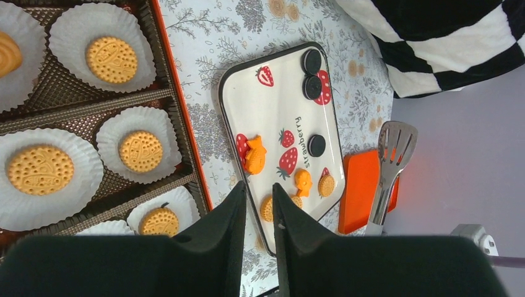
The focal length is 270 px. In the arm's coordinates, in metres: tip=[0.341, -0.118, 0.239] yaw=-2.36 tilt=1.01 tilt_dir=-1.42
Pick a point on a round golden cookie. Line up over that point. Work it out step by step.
Round golden cookie: at (41, 168)
Going straight down, the gripper lands at: (134, 151)
Gap right in the image: about -0.083 m
Gap up in the image: about -0.010 m
Image right, in the arm's axes = (cos(yaw), sin(yaw)) = (cos(-2.36), sin(-2.36)) = (-0.710, -0.704)
Image up, in the arm's axes = (-sin(yaw), cos(yaw)) = (0.704, -0.710)
Move = gap right * image right + gap up * image up = -0.083 * (-0.710, -0.704) + (-0.010) * (0.704, -0.710) = (0.052, 0.066) m
Target = tip + move = (0.341, -0.118) + (0.052, 0.066) = (0.393, -0.052) m
Length of the move = sqrt(0.052^2 + 0.066^2) = 0.084 m
Lined up to begin with (within 0.02 m)? 0.084 >= 0.02, so no
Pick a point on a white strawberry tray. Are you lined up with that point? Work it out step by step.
White strawberry tray: at (269, 111)
Going straight down, the gripper lands at: (134, 151)
Gap right in the image: about 0.223 m
Gap up in the image: about 0.052 m
Image right, in the arm's axes = (cos(yaw), sin(yaw)) = (cos(-2.36), sin(-2.36)) = (-0.710, -0.704)
Image up, in the arm's axes = (-sin(yaw), cos(yaw)) = (0.704, -0.710)
Move = gap right * image right + gap up * image up = 0.223 * (-0.710, -0.704) + 0.052 * (0.704, -0.710) = (-0.122, -0.194) m
Target = tip + move = (0.341, -0.118) + (-0.122, -0.194) = (0.219, -0.312) m
Length of the move = sqrt((-0.122)^2 + (-0.194)^2) = 0.229 m
Lined up (within 0.02 m)? 0.229 >= 0.02, so no
